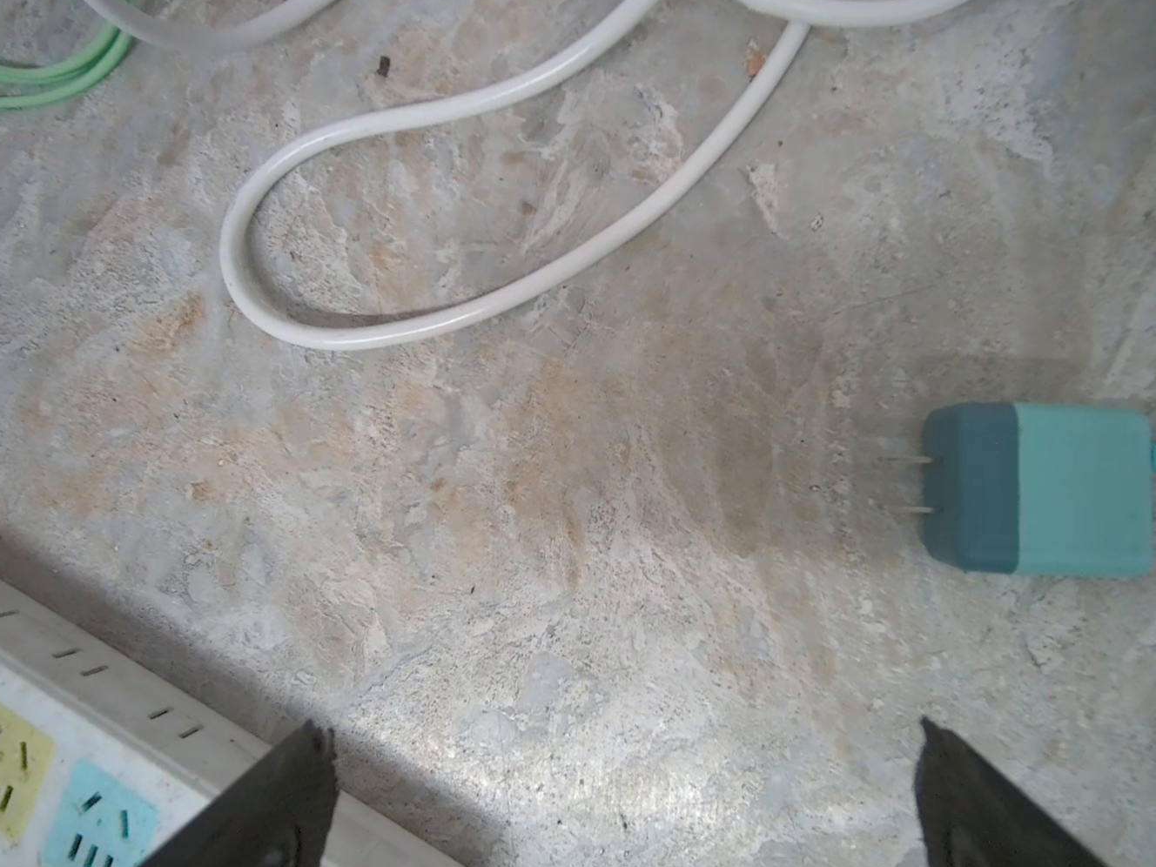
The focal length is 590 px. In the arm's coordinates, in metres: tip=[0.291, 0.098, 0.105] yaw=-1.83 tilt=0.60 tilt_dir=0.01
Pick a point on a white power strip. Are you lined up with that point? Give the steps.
White power strip: at (12, 763)
Where the gripper would land if lowered straight down: (662, 631)
Gap right in the picture ≈ -0.206 m
Gap up in the picture ≈ -0.038 m
Picture right, in the arm's axes = (cos(yaw), sin(yaw)) = (cos(-1.83), sin(-1.83)) = (-0.256, -0.967)
Picture up, in the arm's axes = (-sin(yaw), cos(yaw)) = (0.967, -0.256)
Move = gap right × picture right + gap up × picture up = -0.206 × (-0.256, -0.967) + (-0.038) × (0.967, -0.256) = (0.016, 0.209) m
Target = tip + move = (0.291, 0.098) + (0.016, 0.209) = (0.307, 0.307) m
Distance to move = √(0.016² + 0.209²) = 0.210 m
Lined up (within 0.02 m)? 0.210 ≥ 0.02, so no
